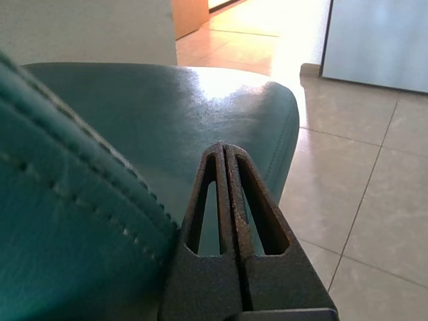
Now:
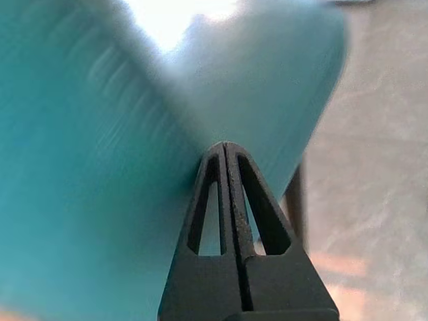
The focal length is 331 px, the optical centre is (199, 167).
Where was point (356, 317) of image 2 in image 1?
out of view
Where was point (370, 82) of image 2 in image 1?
out of view
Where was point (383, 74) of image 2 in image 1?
out of view
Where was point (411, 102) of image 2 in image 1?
out of view
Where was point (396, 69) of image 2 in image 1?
out of view
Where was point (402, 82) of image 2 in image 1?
out of view
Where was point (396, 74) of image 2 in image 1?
out of view
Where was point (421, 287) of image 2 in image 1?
out of view
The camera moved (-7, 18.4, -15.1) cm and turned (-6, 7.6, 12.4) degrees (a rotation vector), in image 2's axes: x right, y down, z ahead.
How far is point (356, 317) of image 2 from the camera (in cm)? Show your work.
In image 1: out of view, so can't triangulate
Estimated depth: about 68.8 cm
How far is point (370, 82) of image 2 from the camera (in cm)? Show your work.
In image 1: out of view, so can't triangulate
Estimated depth: about 127.2 cm
